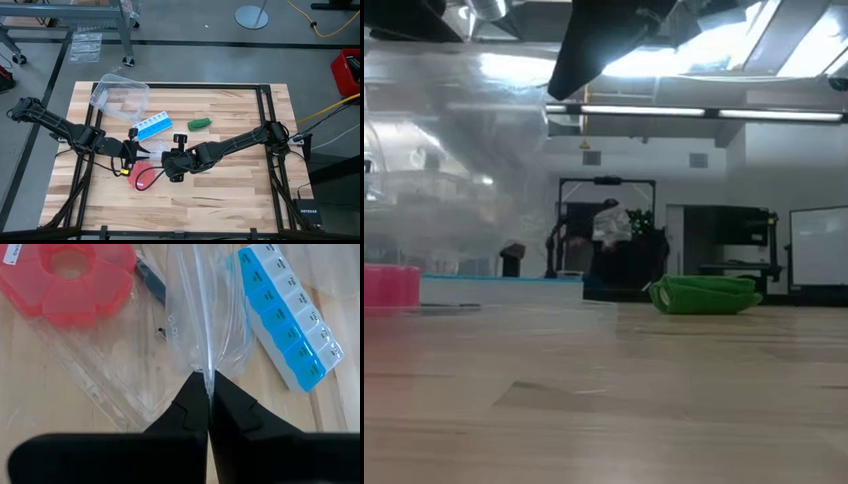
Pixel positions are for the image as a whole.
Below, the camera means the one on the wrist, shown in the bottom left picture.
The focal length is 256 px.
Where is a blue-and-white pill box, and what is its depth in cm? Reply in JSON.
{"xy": [288, 319], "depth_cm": 31.2}
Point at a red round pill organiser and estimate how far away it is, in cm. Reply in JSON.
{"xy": [60, 260], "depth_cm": 25.0}
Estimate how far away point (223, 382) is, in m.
0.09
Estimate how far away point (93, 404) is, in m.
0.24
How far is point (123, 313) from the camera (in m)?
0.27
